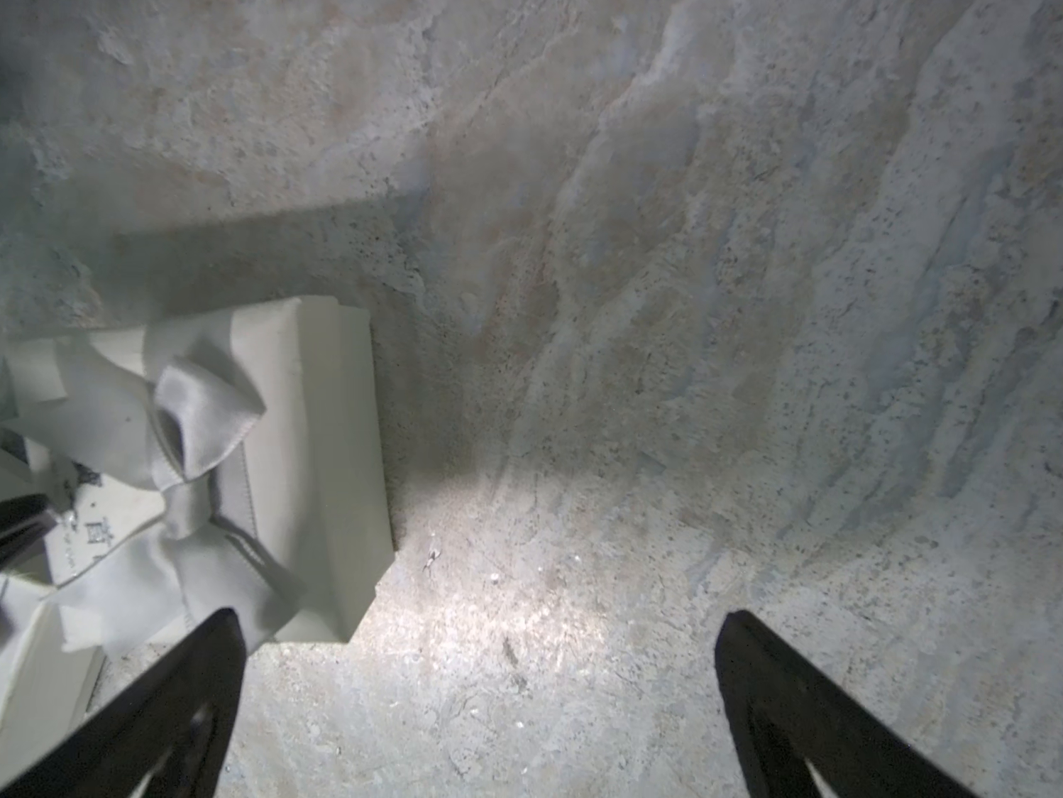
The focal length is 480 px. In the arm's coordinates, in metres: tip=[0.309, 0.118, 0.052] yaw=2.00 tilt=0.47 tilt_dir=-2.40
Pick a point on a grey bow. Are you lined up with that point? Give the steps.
Grey bow: pixel (161, 435)
Going straight down, the gripper lands at: (502, 545)
Gap right in the picture ~ -0.065 m
Gap up in the picture ~ 0.038 m
Picture right, in the arm's axes = (cos(yaw), sin(yaw)) = (cos(2.00), sin(2.00)) = (-0.416, 0.909)
Picture up, in the arm's axes = (-sin(yaw), cos(yaw)) = (-0.909, -0.416)
Move = gap right * picture right + gap up * picture up = -0.065 * (-0.416, 0.909) + 0.038 * (-0.909, -0.416) = (-0.008, -0.075) m
Goal = tip + move = (0.309, 0.118) + (-0.008, -0.075) = (0.301, 0.043) m
Distance to move = sqrt((-0.008)**2 + (-0.075)**2) = 0.075 m
Lined up (within 0.02 m)? 0.075 >= 0.02, so no
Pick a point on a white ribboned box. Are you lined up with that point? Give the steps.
White ribboned box: pixel (299, 341)
Going straight down, the gripper lands at: (502, 545)
Gap right in the picture ~ -0.040 m
Gap up in the picture ~ 0.056 m
Picture right, in the arm's axes = (cos(yaw), sin(yaw)) = (cos(2.00), sin(2.00)) = (-0.416, 0.909)
Picture up, in the arm's axes = (-sin(yaw), cos(yaw)) = (-0.909, -0.416)
Move = gap right * picture right + gap up * picture up = -0.040 * (-0.416, 0.909) + 0.056 * (-0.909, -0.416) = (-0.034, -0.060) m
Goal = tip + move = (0.309, 0.118) + (-0.034, -0.060) = (0.275, 0.058) m
Distance to move = sqrt((-0.034)**2 + (-0.060)**2) = 0.069 m
Lined up (within 0.02 m)? 0.069 >= 0.02, so no
